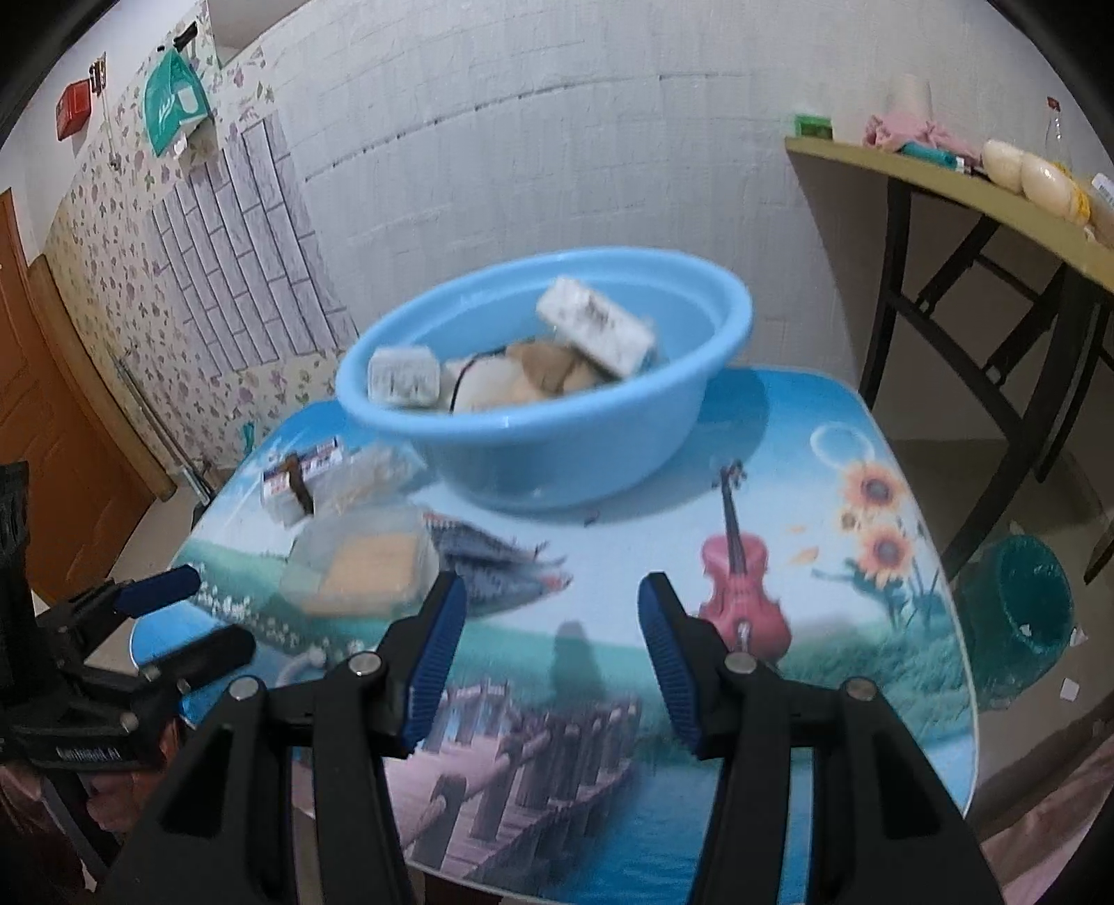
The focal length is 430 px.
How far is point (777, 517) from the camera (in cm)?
21.1
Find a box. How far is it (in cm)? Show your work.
Location: (597, 326)
Opposite edges: (546, 289), (649, 364)
Span in the image = √((649 - 546)² + (364 - 289)²) = 127 px
Real span ≈ 5.0 cm
Depth = focal length · real span / span in the image = 430 · 5.0 / 127 = 16.9 cm
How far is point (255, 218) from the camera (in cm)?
65.3
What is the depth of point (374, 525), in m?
0.256
